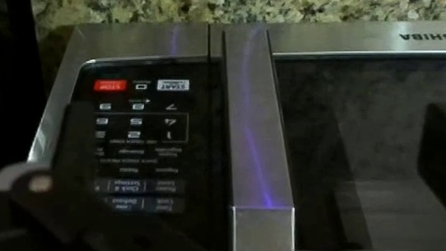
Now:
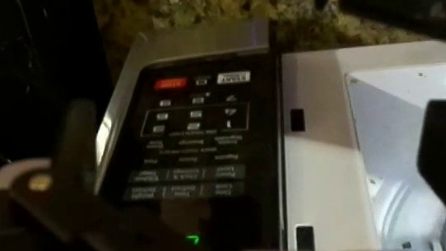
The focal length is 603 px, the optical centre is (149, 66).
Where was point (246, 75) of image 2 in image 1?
[185, 83]
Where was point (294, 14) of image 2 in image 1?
[229, 20]
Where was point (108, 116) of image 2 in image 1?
[47, 115]
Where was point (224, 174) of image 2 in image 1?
[165, 188]
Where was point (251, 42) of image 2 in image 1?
[190, 48]
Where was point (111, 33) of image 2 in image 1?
[45, 20]
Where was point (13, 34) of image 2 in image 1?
out of view
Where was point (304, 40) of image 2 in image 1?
hidden
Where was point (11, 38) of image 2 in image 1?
out of view
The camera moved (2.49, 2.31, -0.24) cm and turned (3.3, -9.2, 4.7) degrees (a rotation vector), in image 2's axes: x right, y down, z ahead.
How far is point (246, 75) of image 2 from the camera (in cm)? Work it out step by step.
In image 1: (185, 83)
Lens distortion: small
With the camera's turn undone = (185, 83) rotated by (-3.3, 9.2, -4.7) degrees = (287, 112)
Shift in x = 287 - 246 = 41 px
Pixels from centre = 287 - 149 = 138 px
Depth = (focal length × move right - pixels from centre × move ahead) / shift = (603 × 2.49 - 138 × (-0.24)) / 41 = (1501.47 - (-33.12)) / 41 = 1534.59 / 41 = 37.4 cm
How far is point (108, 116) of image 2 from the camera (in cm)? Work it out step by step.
In image 1: (47, 115)
Lens distortion: small
With the camera's turn undone = (47, 115) rotated by (-3.3, 9.2, -4.7) degrees = (150, 154)
Shift in x = 150 - 108 = 42 px
Pixels from centre = 150 - 149 = 1 px
Depth = (focal length × move right - pixels from centre × move ahead) / shift = (603 × 2.49 - 1 × (-0.24)) / 42 = (1501.47 - (-0.24)) / 42 = 1501.71 / 42 = 35.8 cm
